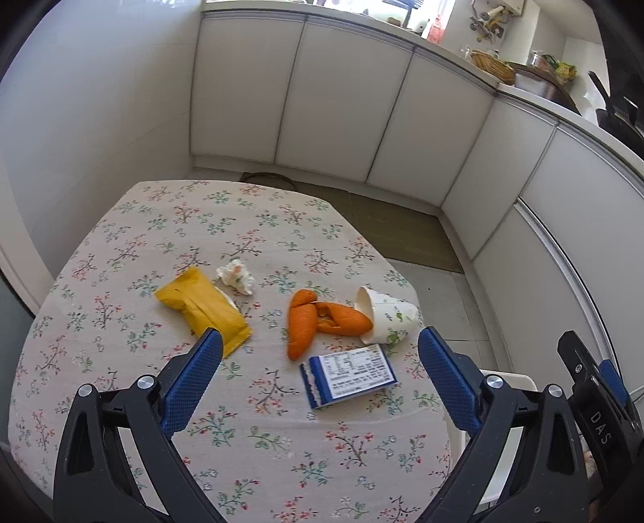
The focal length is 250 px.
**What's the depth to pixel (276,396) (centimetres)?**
24.1 centimetres

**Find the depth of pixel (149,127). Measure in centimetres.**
56.3 centimetres

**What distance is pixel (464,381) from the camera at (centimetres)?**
6.9 centimetres

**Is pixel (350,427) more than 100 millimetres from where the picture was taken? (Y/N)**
Y

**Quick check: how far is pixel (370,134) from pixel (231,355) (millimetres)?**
917 millimetres

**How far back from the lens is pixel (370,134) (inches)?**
34.4 inches

